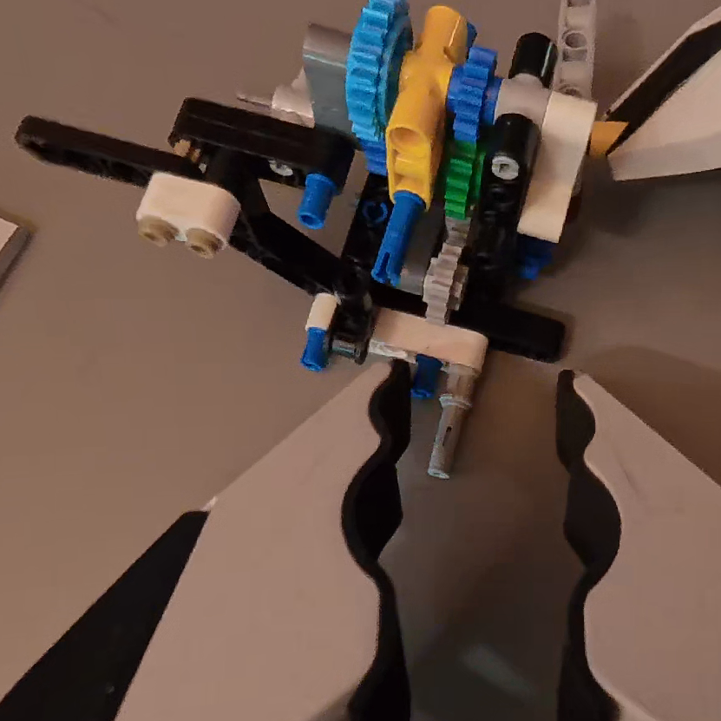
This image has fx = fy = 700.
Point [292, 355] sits 16.2 cm from the camera.
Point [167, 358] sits 16.4 cm from the camera.
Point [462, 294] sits 14.4 cm from the camera.
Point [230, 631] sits 7.9 cm from the camera.
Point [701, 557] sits 7.9 cm from the camera.
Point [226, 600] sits 8.3 cm from the camera.
